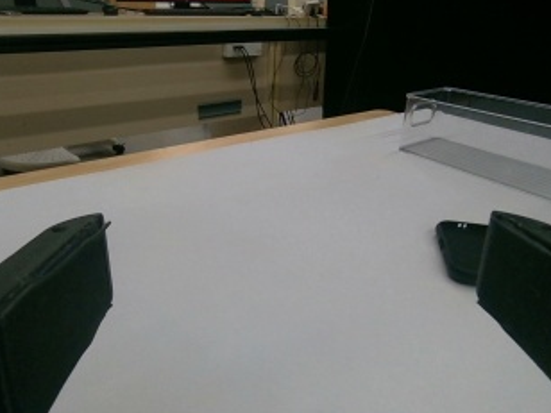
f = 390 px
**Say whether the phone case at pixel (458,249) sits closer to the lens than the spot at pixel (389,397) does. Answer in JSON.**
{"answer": false}

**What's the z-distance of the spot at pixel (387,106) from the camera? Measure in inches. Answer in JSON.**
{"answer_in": 58.1}

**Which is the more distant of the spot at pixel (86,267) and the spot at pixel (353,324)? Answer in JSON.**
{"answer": "spot at pixel (353,324)"}

